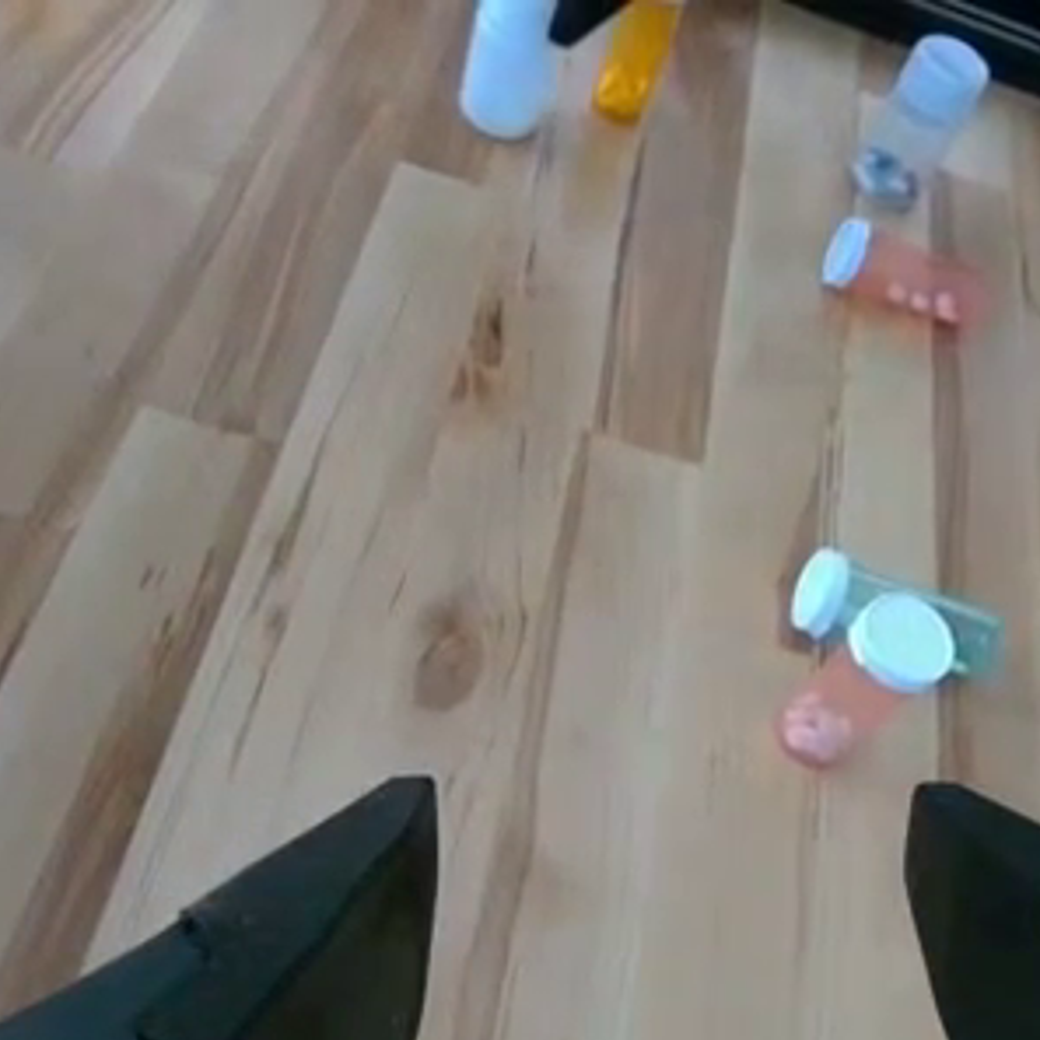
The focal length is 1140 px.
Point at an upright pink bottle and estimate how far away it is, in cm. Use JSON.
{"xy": [894, 646], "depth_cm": 29.6}
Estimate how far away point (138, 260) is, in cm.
36.6
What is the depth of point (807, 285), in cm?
44.7
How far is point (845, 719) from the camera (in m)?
0.323
